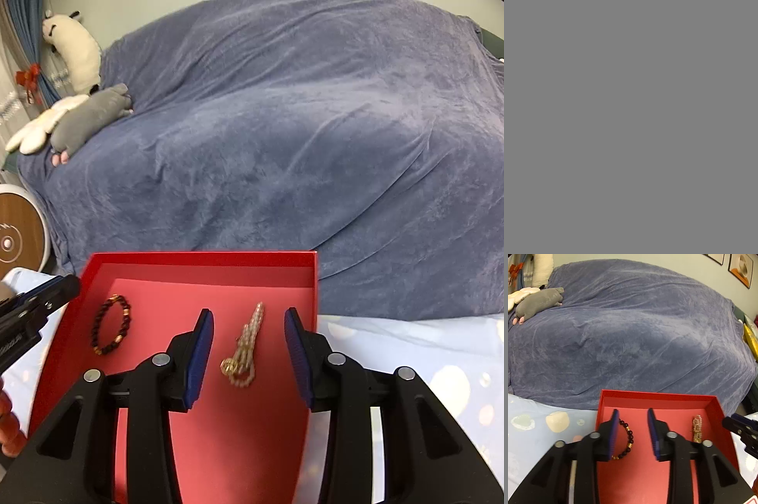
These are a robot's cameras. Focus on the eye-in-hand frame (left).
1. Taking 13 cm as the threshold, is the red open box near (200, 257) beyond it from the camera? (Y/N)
Y
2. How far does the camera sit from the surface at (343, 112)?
Around 44.8 cm
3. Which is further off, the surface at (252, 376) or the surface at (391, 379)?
The surface at (252, 376)
